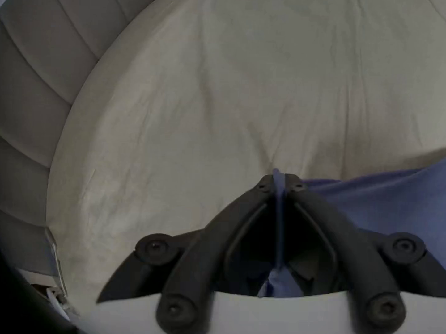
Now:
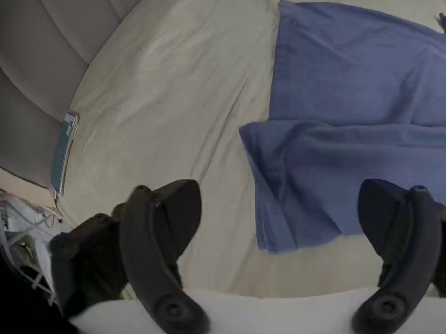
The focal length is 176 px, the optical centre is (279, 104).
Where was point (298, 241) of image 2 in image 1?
out of view
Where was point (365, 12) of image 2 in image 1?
[403, 162]
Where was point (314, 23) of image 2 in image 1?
hidden
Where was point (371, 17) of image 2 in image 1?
[413, 172]
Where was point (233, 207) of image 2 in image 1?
out of view
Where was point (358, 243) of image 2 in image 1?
out of view
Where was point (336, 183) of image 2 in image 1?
out of view
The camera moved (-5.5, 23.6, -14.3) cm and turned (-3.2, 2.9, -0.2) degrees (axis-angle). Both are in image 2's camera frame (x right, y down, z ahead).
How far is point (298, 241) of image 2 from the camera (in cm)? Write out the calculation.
Match in image 1: out of view, so can't triangulate
Depth by eye ≈ 13.0 cm
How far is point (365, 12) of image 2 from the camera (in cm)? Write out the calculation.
Match in image 1: (403, 162)
Lens distortion: too large to triangulate
Depth by eye ≈ 29.5 cm
